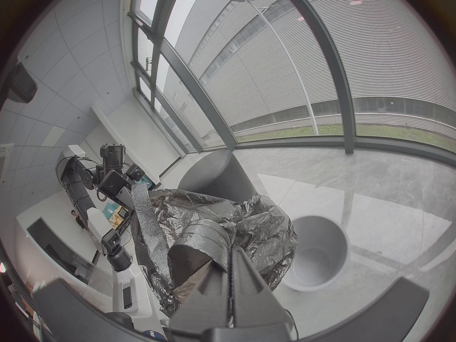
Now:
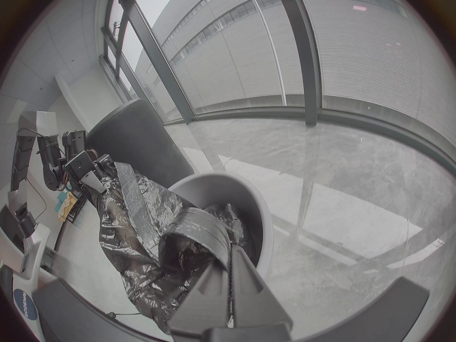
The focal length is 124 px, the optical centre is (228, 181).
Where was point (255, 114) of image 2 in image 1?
[299, 144]
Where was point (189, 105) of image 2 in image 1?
[231, 134]
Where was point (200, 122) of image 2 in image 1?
[245, 150]
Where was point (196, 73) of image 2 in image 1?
[239, 108]
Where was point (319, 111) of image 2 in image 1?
[355, 138]
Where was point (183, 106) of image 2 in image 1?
[226, 136]
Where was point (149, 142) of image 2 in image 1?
[243, 188]
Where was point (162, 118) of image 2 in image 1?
[201, 145]
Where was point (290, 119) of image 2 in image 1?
[330, 148]
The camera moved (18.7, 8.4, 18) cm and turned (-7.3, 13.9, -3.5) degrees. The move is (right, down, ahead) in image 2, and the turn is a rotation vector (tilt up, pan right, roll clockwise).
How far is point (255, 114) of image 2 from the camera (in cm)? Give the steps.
Match in image 1: (299, 144)
Lens distortion: too large to triangulate
Depth by eye ≈ 84.2 cm
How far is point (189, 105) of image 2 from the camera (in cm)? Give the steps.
Match in image 1: (231, 134)
Lens distortion: too large to triangulate
Depth by eye ≈ 134.8 cm
